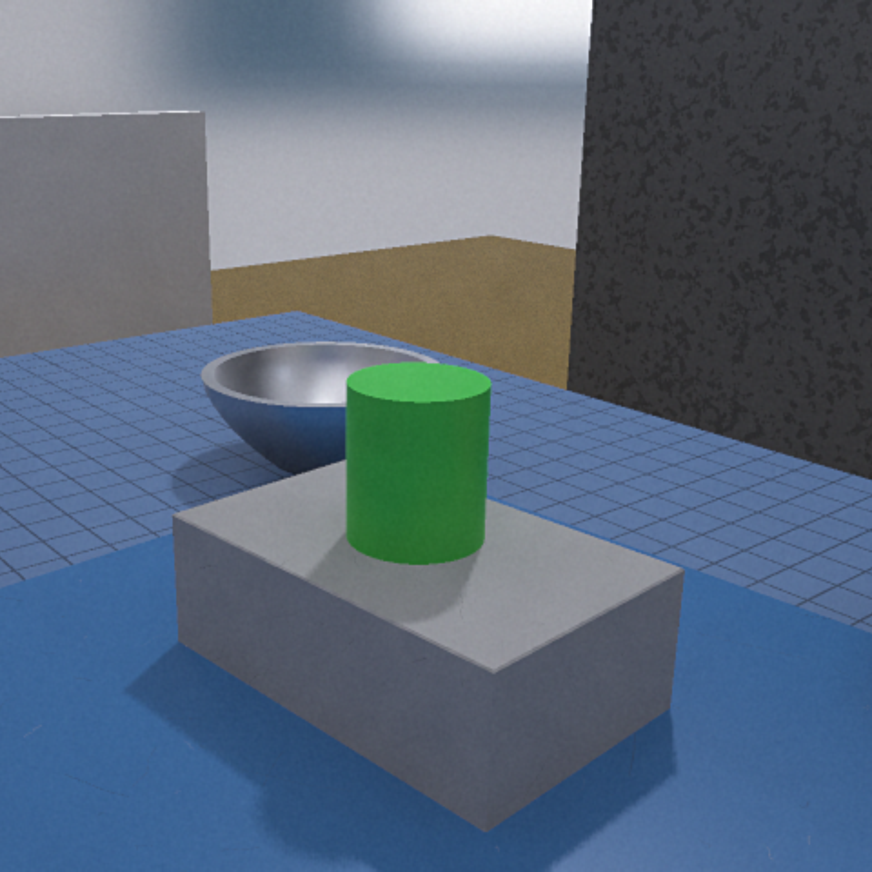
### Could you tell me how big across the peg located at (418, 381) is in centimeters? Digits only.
3.5

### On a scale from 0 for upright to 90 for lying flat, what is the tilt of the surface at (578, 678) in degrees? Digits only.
0

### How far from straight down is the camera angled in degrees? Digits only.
71

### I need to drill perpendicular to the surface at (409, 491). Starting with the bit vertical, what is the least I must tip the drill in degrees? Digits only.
90

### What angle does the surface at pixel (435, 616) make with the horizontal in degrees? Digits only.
0

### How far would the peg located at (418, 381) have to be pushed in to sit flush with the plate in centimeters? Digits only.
4.1

